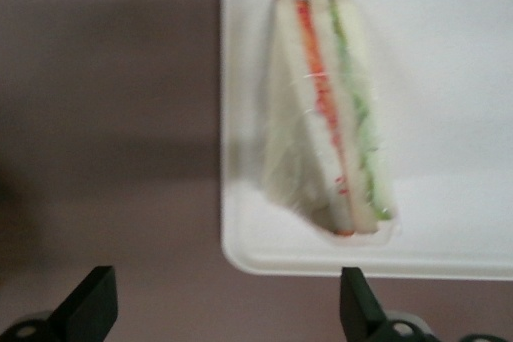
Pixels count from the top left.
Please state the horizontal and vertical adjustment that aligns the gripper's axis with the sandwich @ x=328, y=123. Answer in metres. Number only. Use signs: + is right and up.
0.058, 0.052

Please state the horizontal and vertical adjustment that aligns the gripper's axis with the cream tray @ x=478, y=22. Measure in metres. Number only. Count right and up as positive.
0.158, 0.118

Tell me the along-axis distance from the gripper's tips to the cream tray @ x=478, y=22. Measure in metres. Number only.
0.113

